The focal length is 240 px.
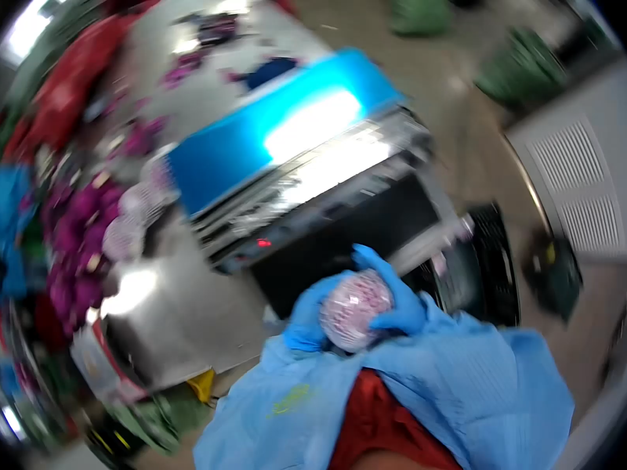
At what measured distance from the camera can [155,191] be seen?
0.488m

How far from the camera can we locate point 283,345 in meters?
0.348

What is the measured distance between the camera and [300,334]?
348 millimetres

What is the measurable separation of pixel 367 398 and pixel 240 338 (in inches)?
17.24

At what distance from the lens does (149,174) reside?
47.2cm

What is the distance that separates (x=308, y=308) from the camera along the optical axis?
1.208 ft

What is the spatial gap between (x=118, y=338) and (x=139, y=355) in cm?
10.0

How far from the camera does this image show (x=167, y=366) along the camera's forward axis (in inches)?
22.98

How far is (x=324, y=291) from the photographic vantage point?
38.1 cm

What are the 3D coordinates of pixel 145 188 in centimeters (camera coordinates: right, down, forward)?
(-41.0, -11.5, 47.7)

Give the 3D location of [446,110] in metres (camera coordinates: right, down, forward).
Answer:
(0.910, -0.843, 1.295)

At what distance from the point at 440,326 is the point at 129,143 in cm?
96.9

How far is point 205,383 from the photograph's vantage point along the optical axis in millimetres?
1086

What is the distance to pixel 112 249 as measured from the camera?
489 mm

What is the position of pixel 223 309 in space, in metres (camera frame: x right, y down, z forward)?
(-0.223, 0.187, 0.551)
